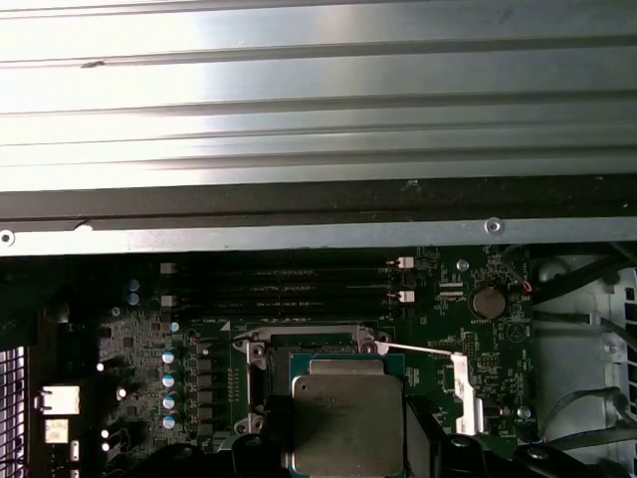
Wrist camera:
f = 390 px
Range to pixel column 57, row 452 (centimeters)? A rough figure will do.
Roughly 24cm from the viewpoint.
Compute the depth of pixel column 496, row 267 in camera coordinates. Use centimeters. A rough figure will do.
It's about 25cm away.
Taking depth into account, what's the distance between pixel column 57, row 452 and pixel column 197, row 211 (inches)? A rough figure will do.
Roughly 9in.
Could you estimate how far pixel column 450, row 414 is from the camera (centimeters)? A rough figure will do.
Close to 25cm.
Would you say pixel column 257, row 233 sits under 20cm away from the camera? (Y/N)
Y.
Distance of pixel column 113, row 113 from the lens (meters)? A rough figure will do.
The depth is 0.29m.
